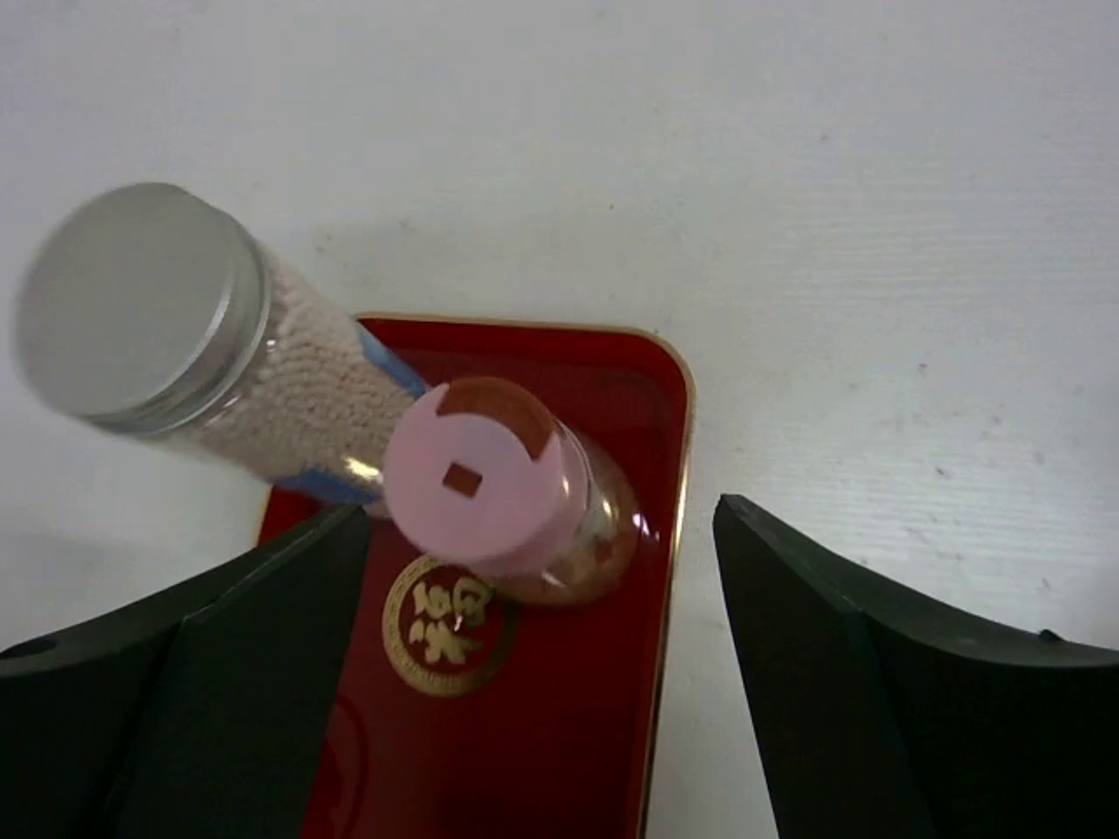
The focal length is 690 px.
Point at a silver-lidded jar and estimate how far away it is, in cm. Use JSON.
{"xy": [165, 331], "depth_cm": 15.3}
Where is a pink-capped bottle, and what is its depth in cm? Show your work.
Location: (495, 488)
Opposite edges: (468, 569), (557, 421)
Size in the image = √((557 − 468)² + (569 − 421)²) = 173 px
Actual size ≈ 4.2 cm
Distance from the camera = focal length × actual size / size in the image = 690 × 4.2 / 173 = 16.8 cm
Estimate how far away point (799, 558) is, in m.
0.10
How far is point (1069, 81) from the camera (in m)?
0.29
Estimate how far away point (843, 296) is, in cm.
28.0
